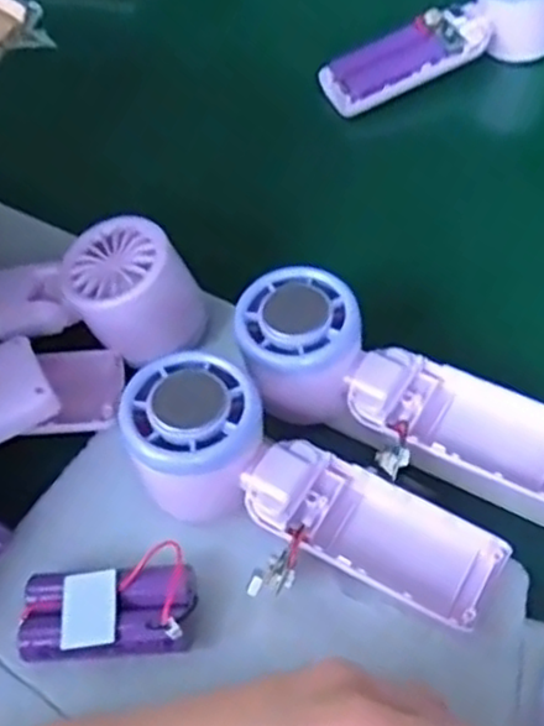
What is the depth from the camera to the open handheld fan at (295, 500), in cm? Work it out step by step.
Opposite edges: (122, 399), (474, 628)
True size across the view ≈ 17.5 cm
Apparent size = √((474 − 122)² + (628 − 399)²) = 420 px
Focal length ≈ 820 px
Depth = focal length × true size ÷ apparent size = 820 × 17.5 ÷ 420 = 34.2 cm
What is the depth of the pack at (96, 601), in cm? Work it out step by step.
Opposite edges: (23, 607), (197, 595)
True size across the view ≈ 7.1 cm
Apparent size = √((197 − 23)² + (607 − 595)²) = 174 px
Depth = focal length × true size ÷ apparent size = 820 × 7.1 ÷ 174 = 33.5 cm
